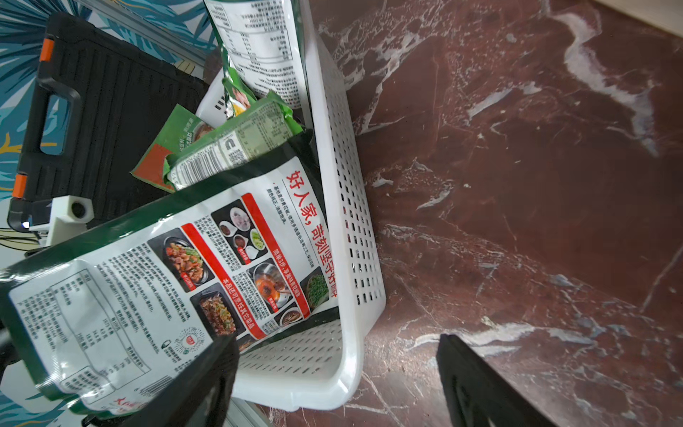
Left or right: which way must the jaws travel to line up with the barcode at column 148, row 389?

Left

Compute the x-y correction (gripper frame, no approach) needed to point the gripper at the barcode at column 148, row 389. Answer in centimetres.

14.2 cm left, then 10.5 cm down

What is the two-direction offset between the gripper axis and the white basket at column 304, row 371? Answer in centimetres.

2.3 cm left, then 8.3 cm down

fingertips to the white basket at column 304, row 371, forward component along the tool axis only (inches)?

~1.6 in

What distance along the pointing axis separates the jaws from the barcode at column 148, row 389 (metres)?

~0.041 m

